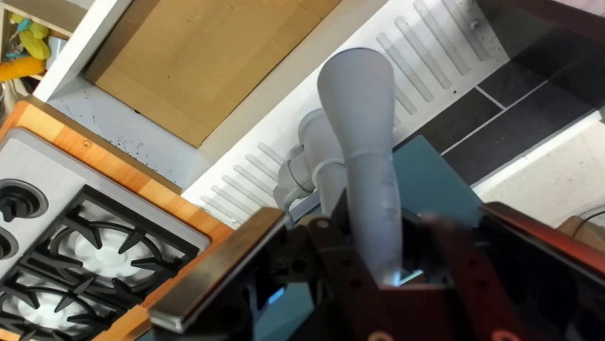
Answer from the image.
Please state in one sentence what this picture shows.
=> The picture shows a robotic or hand-held gripper with a pale grey, tube-shaped object between its jaws, in a setting that includes a gas stove.
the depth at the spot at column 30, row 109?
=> 312 millimetres
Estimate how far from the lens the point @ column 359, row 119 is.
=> 155 millimetres
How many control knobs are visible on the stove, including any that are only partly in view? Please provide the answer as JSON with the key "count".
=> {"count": 2}
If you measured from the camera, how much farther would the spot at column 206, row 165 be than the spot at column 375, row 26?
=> 89 millimetres
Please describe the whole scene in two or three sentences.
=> The view is tilted, with a dark gripper at the bottom and a smooth, pale grey object with a flared end rising from between its jaws. A stainless steel stove with black grates, set beside a wooden edge, occupies the lower left. A white-framed compartment with a brown panel, a white slotted surface and dark tiles fill the upper part of the scene.
